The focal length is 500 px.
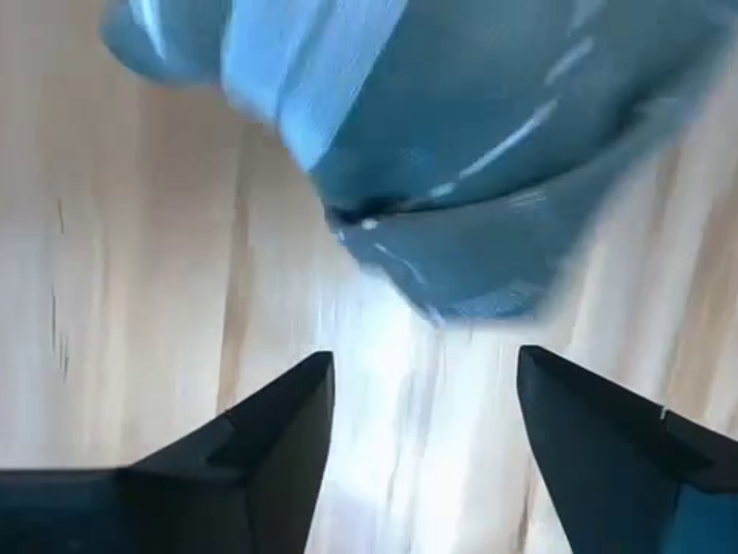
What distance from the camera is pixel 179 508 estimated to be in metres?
0.039

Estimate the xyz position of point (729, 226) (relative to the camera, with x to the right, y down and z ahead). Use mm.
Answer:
(187, -26, 248)

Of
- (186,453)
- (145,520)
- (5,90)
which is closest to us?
(145,520)

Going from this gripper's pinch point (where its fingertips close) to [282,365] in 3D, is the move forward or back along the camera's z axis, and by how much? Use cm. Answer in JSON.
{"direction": "forward", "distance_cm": 13.3}

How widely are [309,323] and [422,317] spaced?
5.4 cm

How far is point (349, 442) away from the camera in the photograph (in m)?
0.254

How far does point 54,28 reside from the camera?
20.5 cm

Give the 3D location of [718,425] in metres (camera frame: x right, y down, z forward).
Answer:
(0.199, 0.085, 0.272)

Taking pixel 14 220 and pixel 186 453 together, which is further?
pixel 14 220

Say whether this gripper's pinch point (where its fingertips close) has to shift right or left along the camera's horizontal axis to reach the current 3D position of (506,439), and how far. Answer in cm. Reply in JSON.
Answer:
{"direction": "right", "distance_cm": 5.9}

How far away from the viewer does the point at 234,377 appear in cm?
24.1

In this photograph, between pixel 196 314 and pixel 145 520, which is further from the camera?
pixel 196 314

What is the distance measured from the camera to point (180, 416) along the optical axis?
0.243 meters

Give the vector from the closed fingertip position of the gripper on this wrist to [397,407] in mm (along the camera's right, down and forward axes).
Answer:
(0, 46, 143)

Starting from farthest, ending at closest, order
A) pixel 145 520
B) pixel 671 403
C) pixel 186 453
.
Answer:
pixel 671 403 → pixel 186 453 → pixel 145 520

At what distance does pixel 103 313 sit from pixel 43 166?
0.067 metres

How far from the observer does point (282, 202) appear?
227 millimetres

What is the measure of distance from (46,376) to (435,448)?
19.1 centimetres

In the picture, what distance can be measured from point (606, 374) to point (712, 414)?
0.073 meters

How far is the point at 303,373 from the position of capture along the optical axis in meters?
0.089

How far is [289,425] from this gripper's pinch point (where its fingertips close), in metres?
0.048

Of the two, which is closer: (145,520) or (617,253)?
(145,520)

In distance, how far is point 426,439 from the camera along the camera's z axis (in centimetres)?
25.7

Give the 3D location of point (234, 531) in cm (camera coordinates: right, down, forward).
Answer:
(-1.4, 2.6, 5.1)

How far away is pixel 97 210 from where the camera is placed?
0.221 m

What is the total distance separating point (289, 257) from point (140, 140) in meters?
0.080

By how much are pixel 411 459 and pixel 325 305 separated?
95 millimetres
